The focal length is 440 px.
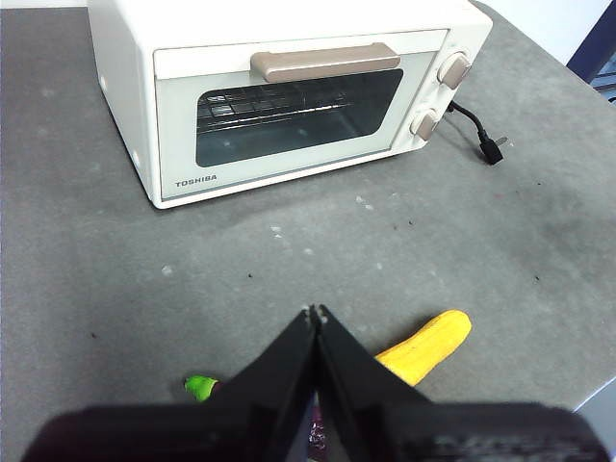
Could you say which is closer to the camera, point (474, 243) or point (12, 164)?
point (12, 164)

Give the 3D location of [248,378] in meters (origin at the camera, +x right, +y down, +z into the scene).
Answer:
(-0.013, 0.029, 0.087)

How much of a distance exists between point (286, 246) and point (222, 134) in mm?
142

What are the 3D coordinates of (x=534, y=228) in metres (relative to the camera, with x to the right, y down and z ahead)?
(0.298, -0.004, 0.597)

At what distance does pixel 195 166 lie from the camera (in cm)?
42.2

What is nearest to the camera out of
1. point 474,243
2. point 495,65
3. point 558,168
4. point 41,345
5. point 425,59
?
point 41,345

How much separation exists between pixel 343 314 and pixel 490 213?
28.0 centimetres

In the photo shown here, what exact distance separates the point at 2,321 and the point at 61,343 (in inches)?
2.07

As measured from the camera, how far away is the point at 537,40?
4.616 ft

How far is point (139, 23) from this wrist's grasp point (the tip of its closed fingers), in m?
0.287

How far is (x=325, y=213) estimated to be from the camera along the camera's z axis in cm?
52.7

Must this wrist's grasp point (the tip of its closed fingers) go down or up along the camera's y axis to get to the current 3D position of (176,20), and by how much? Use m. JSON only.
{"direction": "up", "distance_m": 0.185}

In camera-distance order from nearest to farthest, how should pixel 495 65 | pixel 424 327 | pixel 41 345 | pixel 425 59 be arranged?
pixel 41 345
pixel 424 327
pixel 425 59
pixel 495 65

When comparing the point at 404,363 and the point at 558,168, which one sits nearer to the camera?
the point at 404,363

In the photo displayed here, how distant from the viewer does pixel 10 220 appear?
0.424 m

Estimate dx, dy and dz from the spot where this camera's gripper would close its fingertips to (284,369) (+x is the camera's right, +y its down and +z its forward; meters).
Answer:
(-0.007, -0.001, -0.033)

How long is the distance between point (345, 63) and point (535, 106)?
1.953ft

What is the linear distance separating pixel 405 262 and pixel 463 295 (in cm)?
7.4

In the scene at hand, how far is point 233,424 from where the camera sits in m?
0.054

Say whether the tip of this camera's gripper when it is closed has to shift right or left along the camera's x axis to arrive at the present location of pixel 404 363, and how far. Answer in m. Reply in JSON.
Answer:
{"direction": "right", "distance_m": 0.078}

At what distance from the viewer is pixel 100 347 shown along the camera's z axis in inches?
14.59

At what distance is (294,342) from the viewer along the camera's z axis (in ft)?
0.338

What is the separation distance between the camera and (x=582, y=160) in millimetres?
734

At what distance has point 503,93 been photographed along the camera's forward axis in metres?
0.819

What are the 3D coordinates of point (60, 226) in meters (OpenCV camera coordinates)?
(-0.251, -0.005, 0.433)

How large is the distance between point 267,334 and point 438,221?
27.5cm
